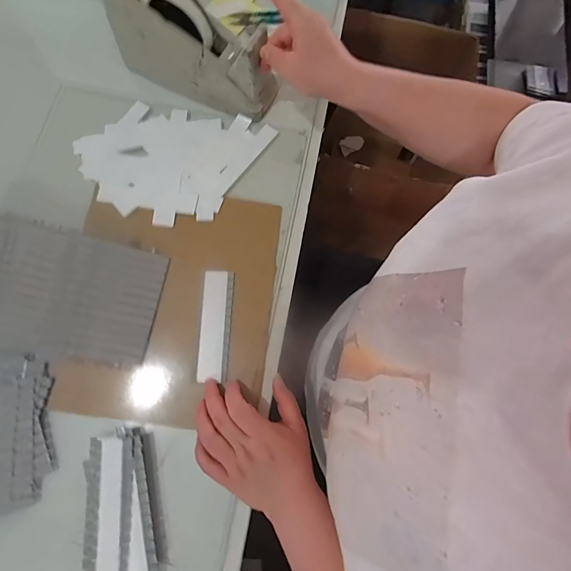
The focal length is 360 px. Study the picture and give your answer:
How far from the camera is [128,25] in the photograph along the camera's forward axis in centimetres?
40.4

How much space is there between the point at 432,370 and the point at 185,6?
451mm

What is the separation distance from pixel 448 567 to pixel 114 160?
0.506m

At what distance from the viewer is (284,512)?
0.366 m

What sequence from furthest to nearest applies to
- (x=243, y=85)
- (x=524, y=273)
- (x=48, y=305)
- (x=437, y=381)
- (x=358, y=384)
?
(x=243, y=85)
(x=48, y=305)
(x=358, y=384)
(x=437, y=381)
(x=524, y=273)

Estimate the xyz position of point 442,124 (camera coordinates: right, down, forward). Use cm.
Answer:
(16.5, -17.1, 37.5)

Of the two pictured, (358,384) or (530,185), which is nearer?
(530,185)

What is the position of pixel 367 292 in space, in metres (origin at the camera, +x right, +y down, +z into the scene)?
(0.077, 0.005, 0.342)

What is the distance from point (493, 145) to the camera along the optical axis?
1.220 feet

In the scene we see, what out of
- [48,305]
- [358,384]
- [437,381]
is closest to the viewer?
[437,381]

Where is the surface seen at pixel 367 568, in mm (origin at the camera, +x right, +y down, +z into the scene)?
(57, 197, 264)

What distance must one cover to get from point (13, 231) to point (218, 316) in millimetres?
240

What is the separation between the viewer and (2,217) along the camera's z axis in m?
0.374

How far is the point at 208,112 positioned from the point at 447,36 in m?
0.709

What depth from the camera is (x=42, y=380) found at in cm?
38.5

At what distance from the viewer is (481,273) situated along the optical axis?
25.4 cm

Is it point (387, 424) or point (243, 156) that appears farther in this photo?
point (243, 156)

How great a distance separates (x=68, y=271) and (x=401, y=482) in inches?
14.46

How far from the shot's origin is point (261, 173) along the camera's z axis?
0.459m

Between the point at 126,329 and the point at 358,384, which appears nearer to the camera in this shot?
the point at 358,384

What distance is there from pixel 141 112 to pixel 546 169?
0.462 metres

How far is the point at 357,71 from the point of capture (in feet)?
1.196

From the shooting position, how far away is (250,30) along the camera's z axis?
51.3cm
